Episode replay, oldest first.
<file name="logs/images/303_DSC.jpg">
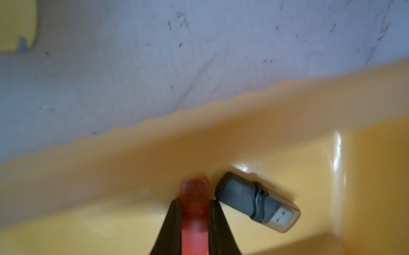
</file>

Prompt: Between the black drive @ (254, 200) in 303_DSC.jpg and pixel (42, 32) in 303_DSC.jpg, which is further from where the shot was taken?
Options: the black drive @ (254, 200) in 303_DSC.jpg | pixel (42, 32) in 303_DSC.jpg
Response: the black drive @ (254, 200) in 303_DSC.jpg

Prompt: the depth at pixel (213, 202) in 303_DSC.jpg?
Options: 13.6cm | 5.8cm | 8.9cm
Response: 8.9cm

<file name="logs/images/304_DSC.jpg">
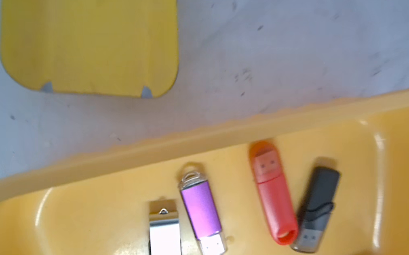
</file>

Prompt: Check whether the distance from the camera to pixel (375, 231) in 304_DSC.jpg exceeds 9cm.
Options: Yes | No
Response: Yes

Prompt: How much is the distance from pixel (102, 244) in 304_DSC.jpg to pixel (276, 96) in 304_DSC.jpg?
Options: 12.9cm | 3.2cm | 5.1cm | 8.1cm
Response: 12.9cm

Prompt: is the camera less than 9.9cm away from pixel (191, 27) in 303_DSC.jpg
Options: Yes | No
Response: Yes

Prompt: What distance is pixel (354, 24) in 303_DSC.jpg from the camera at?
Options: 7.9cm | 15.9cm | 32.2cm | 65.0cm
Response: 7.9cm

